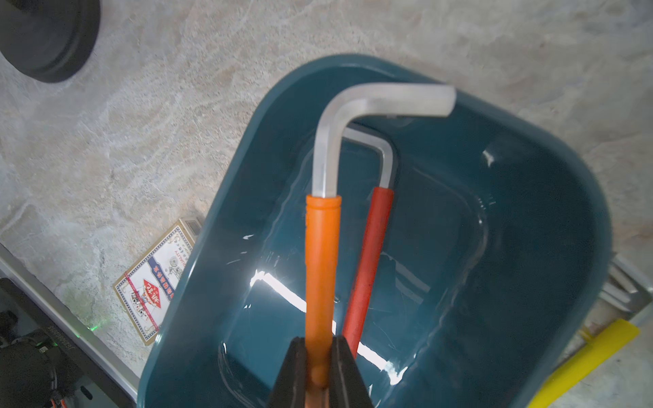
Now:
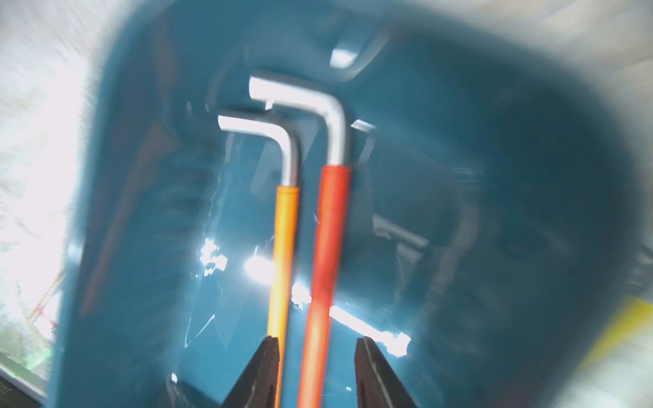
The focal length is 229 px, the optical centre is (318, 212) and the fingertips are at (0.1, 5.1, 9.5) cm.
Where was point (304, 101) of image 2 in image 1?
[369, 142]
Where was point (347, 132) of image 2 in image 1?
[394, 166]
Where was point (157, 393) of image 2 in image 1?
[211, 357]
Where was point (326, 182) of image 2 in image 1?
[376, 199]
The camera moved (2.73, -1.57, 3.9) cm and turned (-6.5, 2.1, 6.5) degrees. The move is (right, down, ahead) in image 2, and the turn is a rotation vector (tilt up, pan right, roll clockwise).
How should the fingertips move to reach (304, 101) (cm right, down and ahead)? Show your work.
Same point in image 1: (369, 142)
Lens distortion: small
With the camera's turn undone = (369, 142) rotated by (6.5, -2.1, -6.5) degrees = (352, 108)
Shift in x = 352 − 304 = 48 px
Pixels from centre = 352 − 318 = 34 px
Depth = (focal length × move right − pixels from centre × move ahead) ÷ shift = (229 × 2.73 − 34 × 3.9) ÷ 48 = (625.17 − 132.6) ÷ 48 = 492.57 ÷ 48 = 10.3 cm
Right of the camera ≈ -0.6 cm
Down from the camera ≈ -4.6 cm
From the fingertips = (right, down, depth) − fingertips = (-0.6, -4.6, 10.3) − (0.1, 5.1, 9.5) = (-0.7, -9.7, 0.8) cm
Between the fingers? no
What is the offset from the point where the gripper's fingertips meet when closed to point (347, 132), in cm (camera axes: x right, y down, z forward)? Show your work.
Same point in image 1: (394, 166)
Lens distortion: small
With the camera's turn undone = (394, 166) rotated by (6.5, -2.1, -6.5) degrees = (380, 131)
Shift in x = 380 − 347 = 33 px
Pixels from centre = 380 − 318 = 62 px
Depth = (focal length × move right − pixels from centre × move ahead) ÷ shift = (229 × 2.73 − 62 × 3.9) ÷ 33 = (625.17 − 241.8) ÷ 33 = 383.37 ÷ 33 = 11.6 cm
Right of the camera ≈ 1.5 cm
Down from the camera ≈ -3.8 cm
From the fingertips = (right, down, depth) − fingertips = (1.5, -3.8, 11.6) − (0.1, 5.1, 9.5) = (1.4, -8.9, 2.1) cm
Between the fingers? no
